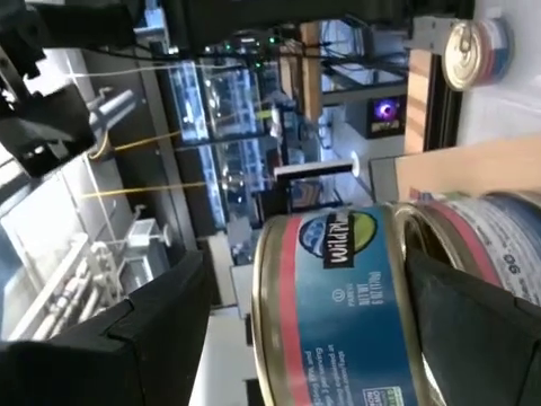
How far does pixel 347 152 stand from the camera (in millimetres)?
4033

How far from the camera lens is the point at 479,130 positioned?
0.519m

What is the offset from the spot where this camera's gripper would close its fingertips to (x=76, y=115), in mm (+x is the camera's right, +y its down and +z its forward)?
(-134, -76, 122)

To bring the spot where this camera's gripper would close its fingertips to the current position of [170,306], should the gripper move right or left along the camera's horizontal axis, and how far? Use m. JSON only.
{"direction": "left", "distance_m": 0.030}

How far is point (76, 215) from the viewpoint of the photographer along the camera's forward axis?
3.581m

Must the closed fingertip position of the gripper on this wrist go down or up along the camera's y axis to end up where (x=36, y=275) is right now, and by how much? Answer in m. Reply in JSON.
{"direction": "down", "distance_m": 0.559}

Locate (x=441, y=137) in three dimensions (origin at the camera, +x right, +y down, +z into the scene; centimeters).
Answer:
(28.3, -10.9, 60.3)

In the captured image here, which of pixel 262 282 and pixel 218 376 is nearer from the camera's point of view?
pixel 262 282

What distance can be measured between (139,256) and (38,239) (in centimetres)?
138.5

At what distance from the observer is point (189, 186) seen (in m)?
4.516

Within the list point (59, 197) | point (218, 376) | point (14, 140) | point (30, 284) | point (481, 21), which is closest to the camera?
point (14, 140)

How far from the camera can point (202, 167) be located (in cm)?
444.1

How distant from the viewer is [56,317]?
3030mm

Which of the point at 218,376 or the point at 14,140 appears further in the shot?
the point at 218,376

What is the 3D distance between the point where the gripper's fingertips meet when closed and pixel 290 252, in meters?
0.007

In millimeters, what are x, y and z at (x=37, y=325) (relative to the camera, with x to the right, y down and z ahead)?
(-1823, 958, 2824)

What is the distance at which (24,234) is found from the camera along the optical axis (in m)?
2.806

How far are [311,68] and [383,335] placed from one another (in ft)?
6.009

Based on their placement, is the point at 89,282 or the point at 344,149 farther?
the point at 344,149

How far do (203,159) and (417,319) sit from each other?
14.534 feet

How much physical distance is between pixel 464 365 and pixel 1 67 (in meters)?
0.287

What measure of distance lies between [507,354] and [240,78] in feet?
14.097

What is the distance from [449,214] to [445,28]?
0.512 m

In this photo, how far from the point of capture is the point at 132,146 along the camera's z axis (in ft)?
14.037

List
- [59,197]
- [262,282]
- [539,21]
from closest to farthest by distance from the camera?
[262,282] → [539,21] → [59,197]

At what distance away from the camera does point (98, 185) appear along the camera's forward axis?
13.069ft

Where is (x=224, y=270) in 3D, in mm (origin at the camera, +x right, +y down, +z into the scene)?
(-625, 917, 4979)
